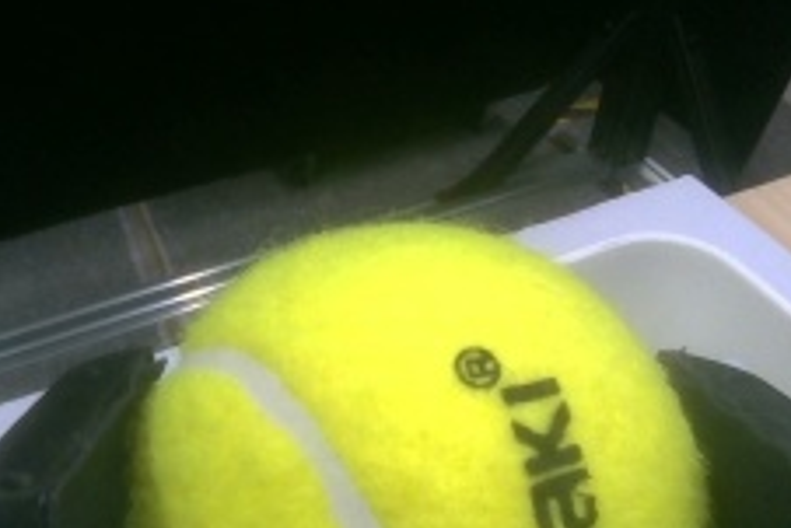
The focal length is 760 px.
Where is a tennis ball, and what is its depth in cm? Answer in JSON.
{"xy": [421, 498], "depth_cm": 6.8}
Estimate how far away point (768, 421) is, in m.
0.079
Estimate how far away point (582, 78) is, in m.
1.268
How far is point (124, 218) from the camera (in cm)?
138.8
